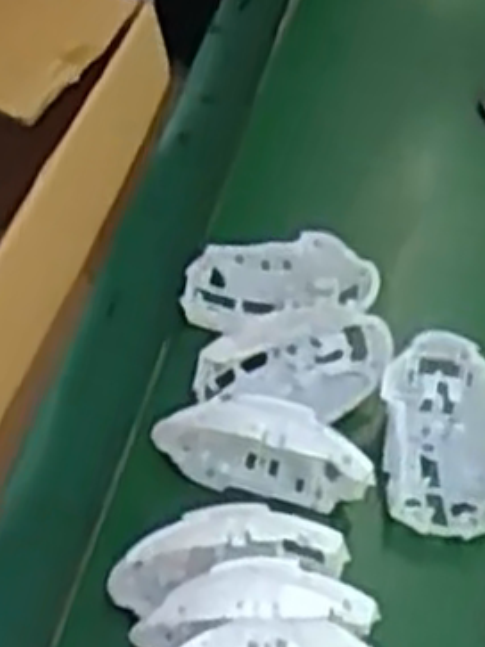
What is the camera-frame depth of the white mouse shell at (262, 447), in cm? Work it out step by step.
Edges: (151, 430), (374, 478)
True span parallel to the image plane ≈ 12.2 cm
Apparent span = sqrt((374 - 151)^2 + (478 - 430)^2) = 228 px
Focal length ≈ 1270 px
Depth = focal length * true span / apparent span = 1270 * 12.2 / 228 = 68.0 cm
